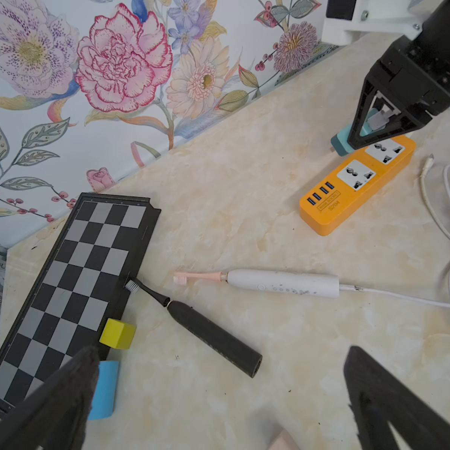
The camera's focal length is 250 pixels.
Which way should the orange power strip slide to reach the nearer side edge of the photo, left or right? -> Right
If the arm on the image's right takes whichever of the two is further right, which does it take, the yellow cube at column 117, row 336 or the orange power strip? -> The orange power strip
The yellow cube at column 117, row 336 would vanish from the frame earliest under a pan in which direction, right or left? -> Right
